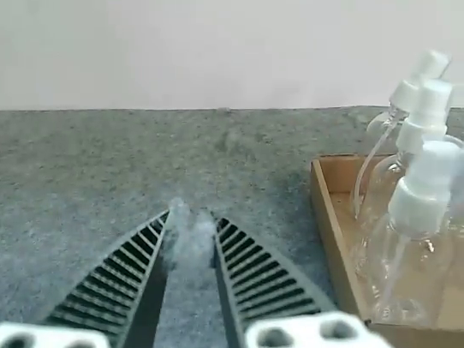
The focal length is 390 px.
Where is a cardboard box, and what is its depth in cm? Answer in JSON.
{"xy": [333, 172], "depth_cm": 33.8}
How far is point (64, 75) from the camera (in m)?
0.49
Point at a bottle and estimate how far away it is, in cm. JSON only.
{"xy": [432, 65], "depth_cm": 24.8}
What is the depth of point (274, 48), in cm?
43.9
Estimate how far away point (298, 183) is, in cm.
37.0
